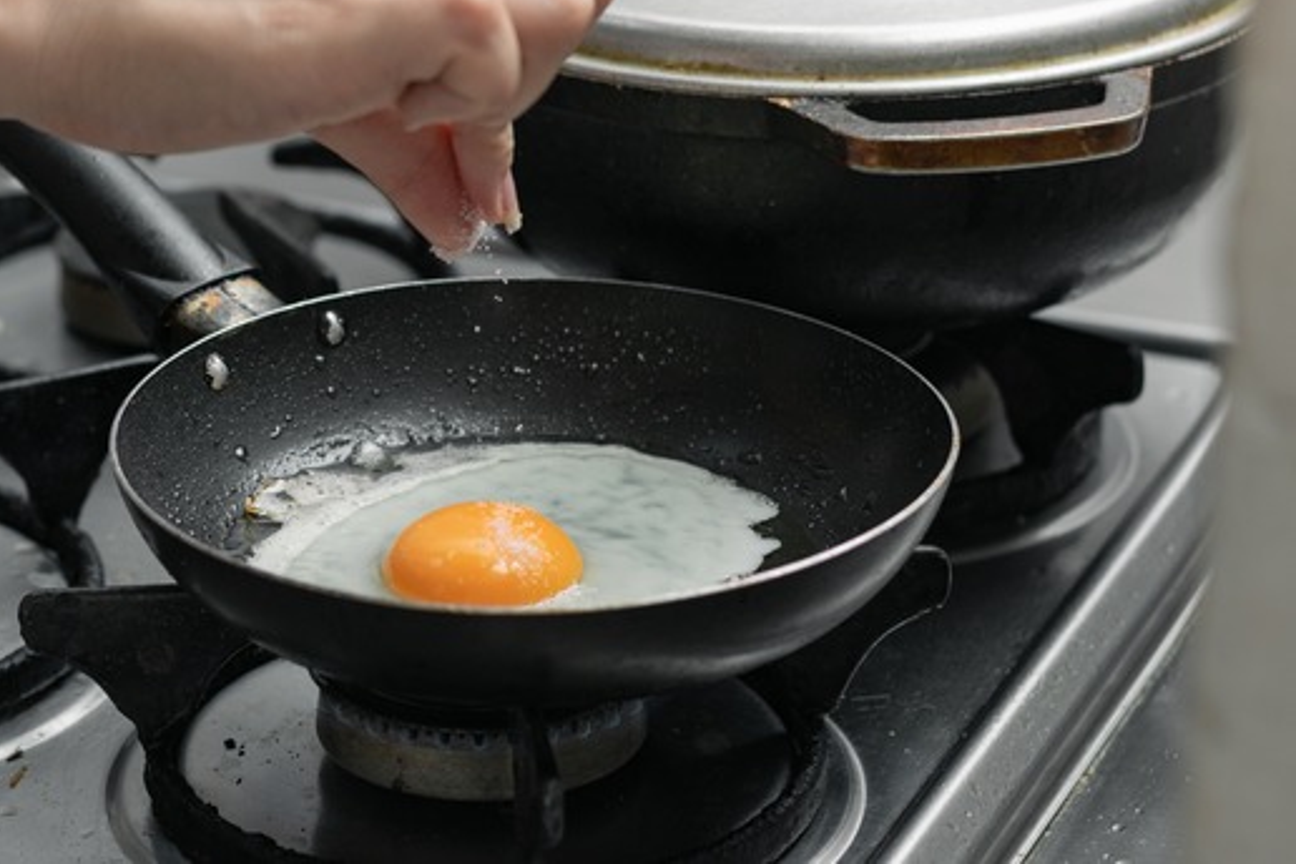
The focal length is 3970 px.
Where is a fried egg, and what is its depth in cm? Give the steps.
Position in the image: (516, 528)
Edges: (259, 518), (772, 538)
Apparent span = √((772 - 259)² + (538 - 518)²) = 513 px
True span ≈ 11.6 cm
Distance from the camera = focal length · true span / apparent span = 3970 · 11.6 / 513 = 89.8 cm
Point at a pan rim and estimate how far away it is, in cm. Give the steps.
Position in the image: (531, 616)
Edges: (109, 458), (953, 458)
Apparent span = 953 - 109 = 844 px
True span ≈ 17.5 cm
Distance from the camera = focal length · true span / apparent span = 3970 · 17.5 / 844 = 82.3 cm
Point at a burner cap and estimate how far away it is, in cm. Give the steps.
Position in the image: (468, 747)
Edges: (317, 739), (641, 747)
Apparent span = √((641 - 317)² + (747 - 739)²) = 324 px
True span ≈ 7.1 cm
Distance from the camera = focal length · true span / apparent span = 3970 · 7.1 / 324 = 87.0 cm
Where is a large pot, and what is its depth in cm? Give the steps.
Position in the image: (882, 54)
Edges: (566, 69), (1229, 46)
Apparent span = √((1229 - 566)² + (69 - 46)²) = 663 px
True span ≈ 15.7 cm
Distance from the camera = focal length · true span / apparent span = 3970 · 15.7 / 663 = 94.0 cm
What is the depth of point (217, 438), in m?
0.924
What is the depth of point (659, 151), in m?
0.936
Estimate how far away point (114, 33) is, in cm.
81.6
